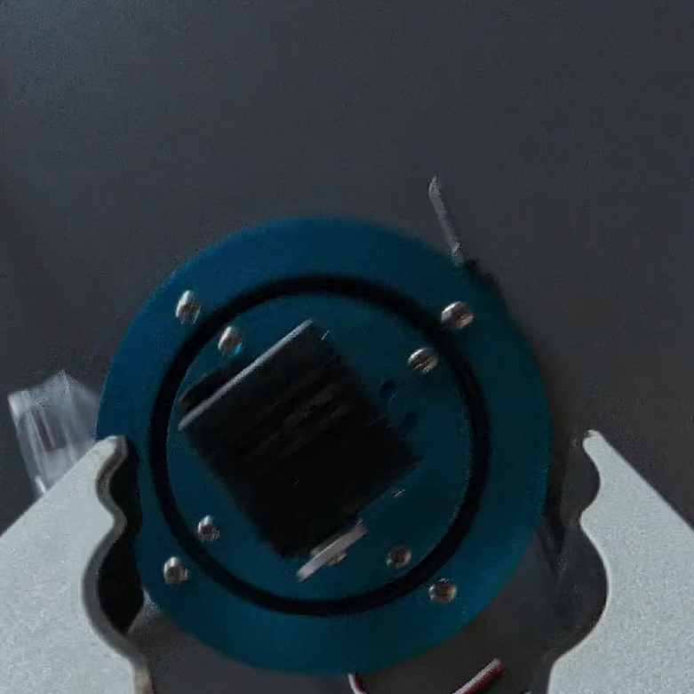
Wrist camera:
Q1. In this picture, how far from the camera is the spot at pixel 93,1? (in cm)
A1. 31cm.

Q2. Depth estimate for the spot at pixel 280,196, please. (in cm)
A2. 28cm.

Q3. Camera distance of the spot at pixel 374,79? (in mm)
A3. 289mm.

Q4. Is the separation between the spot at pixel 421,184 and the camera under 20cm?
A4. No.

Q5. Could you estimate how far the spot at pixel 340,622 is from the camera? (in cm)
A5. 17cm.

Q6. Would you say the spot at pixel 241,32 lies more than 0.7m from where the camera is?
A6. No.

